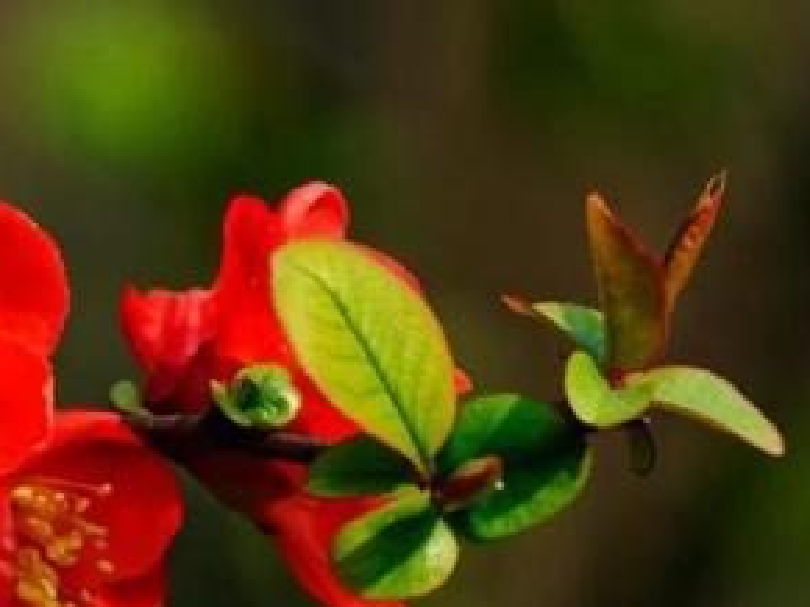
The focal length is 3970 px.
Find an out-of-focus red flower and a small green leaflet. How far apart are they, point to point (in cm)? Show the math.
Out-of-focus red flower: at (240, 341), depth: about 41.1 cm
Small green leaflet: at (368, 343), depth: about 38.7 cm
Gap across the image: about 1.2 cm
Depth gap = 41.1 - 38.7 = 2.4 cm
Total distance = sqrt(gap across the image^2 + depth gap^2) = sqrt(1.2^2 + 2.4^2) = 2.7 cm
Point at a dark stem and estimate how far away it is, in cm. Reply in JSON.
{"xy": [218, 438], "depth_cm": 40.1}
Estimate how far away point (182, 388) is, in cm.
41.3
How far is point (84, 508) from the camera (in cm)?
41.6
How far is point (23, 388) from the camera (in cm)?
40.1
